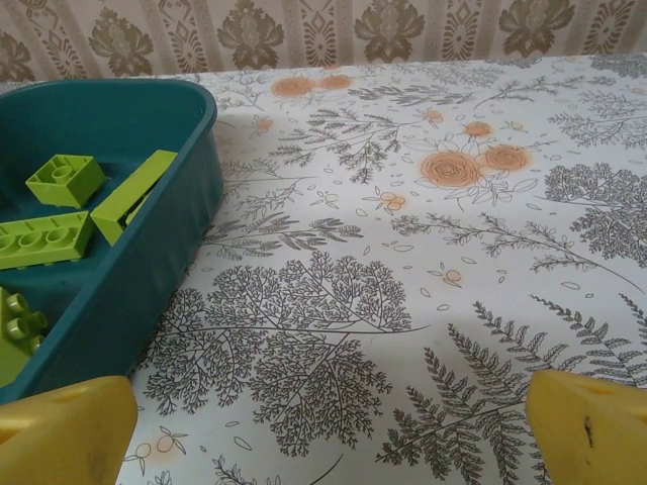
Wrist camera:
How far to the side of the end effector does the dark teal tub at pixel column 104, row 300 lie?
Roughly 8.5 centimetres left.
Tell me whether the floral cloth at pixel column 426, row 237 is left or right of the end effector.
Pretty sure it's right.
How far forward along the tool axis does the floral cloth at pixel column 426, row 237 sit relative to the gripper's fingertips?
14.1 centimetres forward.
